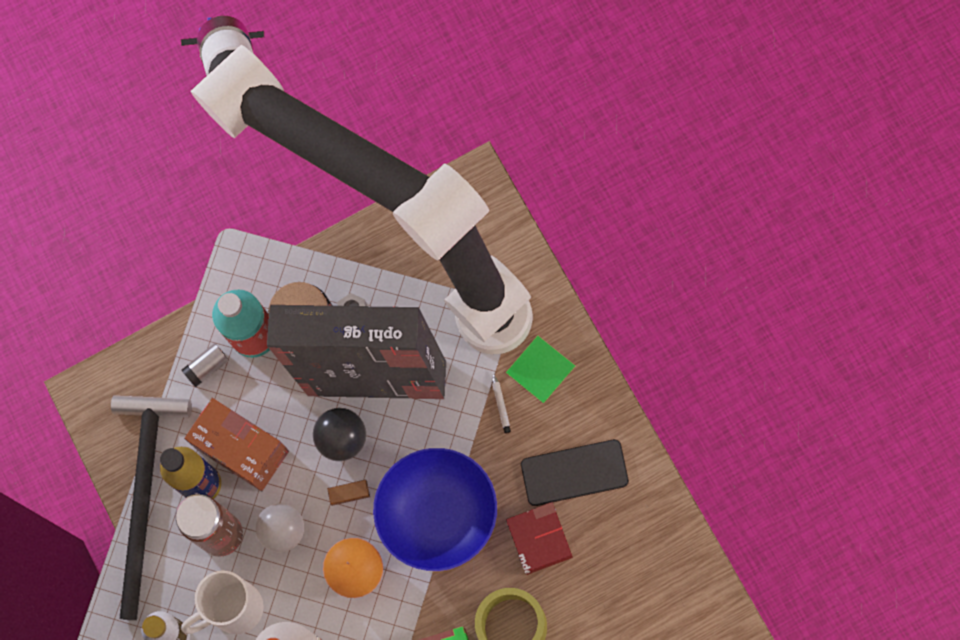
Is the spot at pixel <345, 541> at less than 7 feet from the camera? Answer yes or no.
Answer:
No.
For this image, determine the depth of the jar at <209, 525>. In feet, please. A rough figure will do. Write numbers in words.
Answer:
Ten feet.
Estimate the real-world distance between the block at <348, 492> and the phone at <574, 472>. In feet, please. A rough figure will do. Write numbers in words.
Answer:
One foot.
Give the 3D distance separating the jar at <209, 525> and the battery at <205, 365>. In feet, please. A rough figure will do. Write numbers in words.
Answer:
One foot.
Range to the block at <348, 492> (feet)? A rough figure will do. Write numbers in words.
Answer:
Ten feet.
